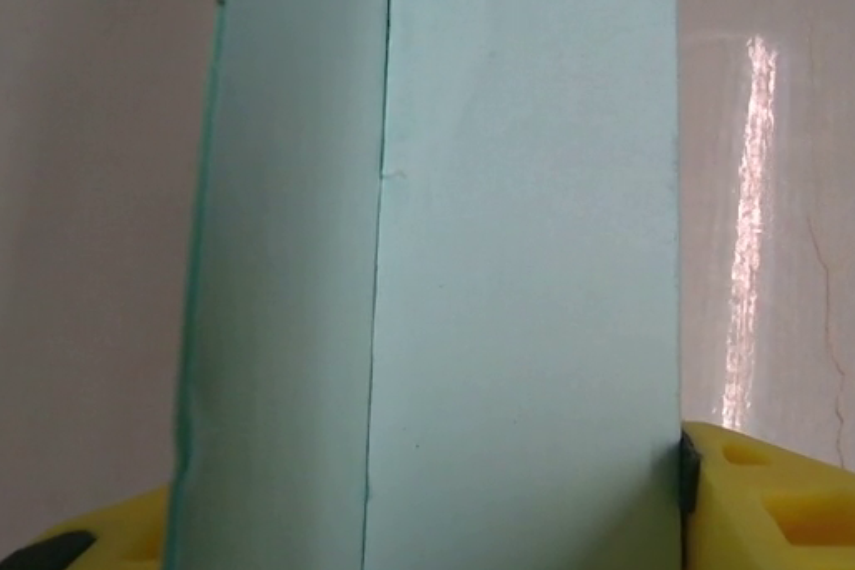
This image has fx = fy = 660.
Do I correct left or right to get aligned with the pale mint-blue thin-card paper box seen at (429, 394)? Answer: left
